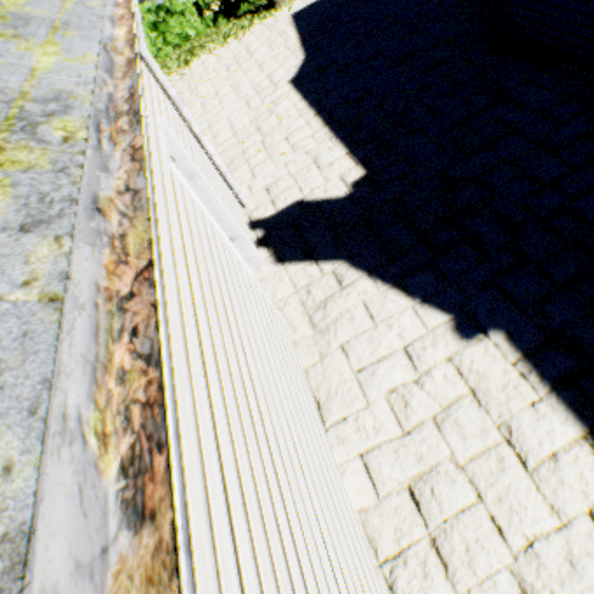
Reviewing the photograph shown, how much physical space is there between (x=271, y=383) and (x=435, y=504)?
1466mm

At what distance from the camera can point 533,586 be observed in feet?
12.2

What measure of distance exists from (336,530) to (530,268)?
2.90m

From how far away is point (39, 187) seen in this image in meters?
1.81

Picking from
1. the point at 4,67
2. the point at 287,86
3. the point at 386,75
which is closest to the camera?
the point at 4,67

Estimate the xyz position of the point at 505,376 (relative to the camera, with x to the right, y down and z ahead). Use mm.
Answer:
(1704, 610, 4611)

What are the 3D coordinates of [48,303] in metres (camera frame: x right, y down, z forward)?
(-0.58, 0.00, 1.39)

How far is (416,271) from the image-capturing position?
5.77m

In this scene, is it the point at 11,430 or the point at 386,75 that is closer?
the point at 11,430

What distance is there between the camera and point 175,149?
5863 mm

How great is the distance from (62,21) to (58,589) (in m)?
3.69

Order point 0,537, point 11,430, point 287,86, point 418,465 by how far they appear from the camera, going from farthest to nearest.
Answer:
1. point 287,86
2. point 418,465
3. point 11,430
4. point 0,537

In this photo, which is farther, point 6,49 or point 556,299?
point 556,299

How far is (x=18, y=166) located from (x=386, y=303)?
426cm

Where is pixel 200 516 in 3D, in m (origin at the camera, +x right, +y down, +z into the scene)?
(-0.33, 0.74, 2.15)

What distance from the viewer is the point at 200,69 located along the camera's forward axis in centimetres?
1342

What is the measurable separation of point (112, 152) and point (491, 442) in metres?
3.41

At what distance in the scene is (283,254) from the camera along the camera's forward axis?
6981 millimetres

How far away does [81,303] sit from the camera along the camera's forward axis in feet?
5.35

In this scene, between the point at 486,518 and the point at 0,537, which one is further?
the point at 486,518

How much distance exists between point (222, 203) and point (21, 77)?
3.89 m

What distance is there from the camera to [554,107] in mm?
6400

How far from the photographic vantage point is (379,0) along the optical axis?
1127 centimetres
